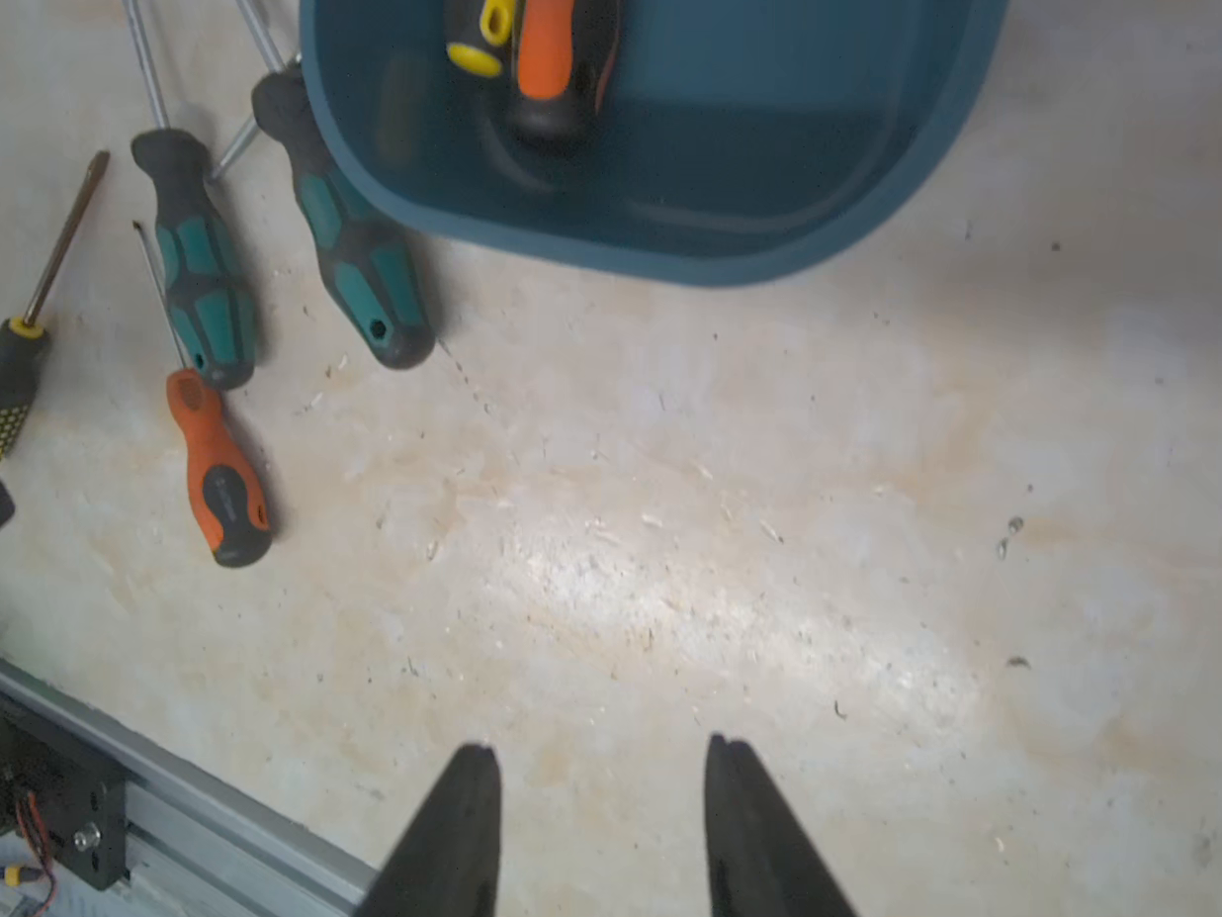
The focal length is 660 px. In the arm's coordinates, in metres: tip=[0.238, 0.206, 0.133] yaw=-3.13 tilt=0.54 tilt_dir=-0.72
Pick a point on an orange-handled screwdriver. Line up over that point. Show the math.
Orange-handled screwdriver: at (567, 44)
Going straight down, the gripper lands at: (770, 508)
Offset right in the image ≈ -0.053 m
Offset up in the image ≈ 0.126 m
Image right, in the arm's axes = (cos(yaw), sin(yaw)) = (cos(-3.13), sin(-3.13)) = (-1.000, -0.012)
Image up, in the arm's axes = (-sin(yaw), cos(yaw)) = (0.012, -1.000)
Move = offset right · image right + offset up · image up = -0.053 · (-1.000, -0.012) + 0.126 · (0.012, -1.000) = (0.055, -0.125) m
Target = tip + move = (0.238, 0.206) + (0.055, -0.125) = (0.293, 0.081) m
Length of the move = √(0.055² + (-0.125)²) = 0.137 m
Lined up to begin with (within 0.02 m)? 0.137 ≥ 0.02, so no
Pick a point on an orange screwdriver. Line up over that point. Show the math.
Orange screwdriver: at (224, 484)
Going straight down, the gripper lands at: (770, 508)
Offset right in the image ≈ -0.217 m
Offset up in the image ≈ -0.011 m (measured parallel to the ground, though from here the point appears above the landing spot)
Image right, in the arm's axes = (cos(yaw), sin(yaw)) = (cos(-3.13), sin(-3.13)) = (-1.000, -0.012)
Image up, in the arm's axes = (-sin(yaw), cos(yaw)) = (0.012, -1.000)
Move = offset right · image right + offset up · image up = -0.217 · (-1.000, -0.012) + (-0.011) · (0.012, -1.000) = (0.217, 0.014) m
Target = tip + move = (0.238, 0.206) + (0.217, 0.014) = (0.455, 0.220) m
Length of the move = √(0.217² + 0.014²) = 0.217 m
Lined up to begin with (within 0.02 m)? 0.217 ≥ 0.02, so no
